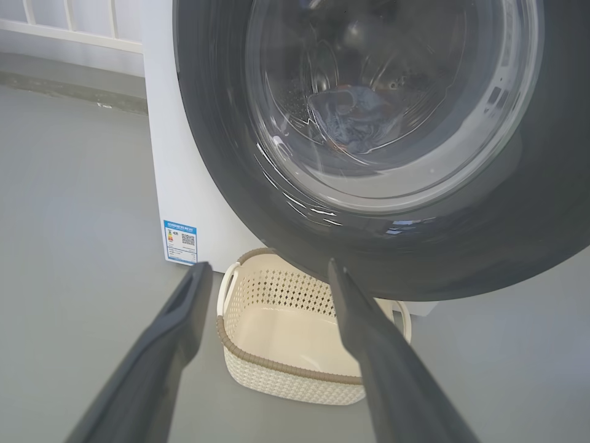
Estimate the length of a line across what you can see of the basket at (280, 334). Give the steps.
Physical size: about 24.5 cm
Endpoints: (250, 252), (306, 402)
Apparent size = sqrt((306 - 250)^2 + (402 - 252)^2) = 160 px
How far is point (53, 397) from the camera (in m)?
0.417
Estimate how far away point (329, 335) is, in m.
0.576
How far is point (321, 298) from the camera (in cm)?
59.2
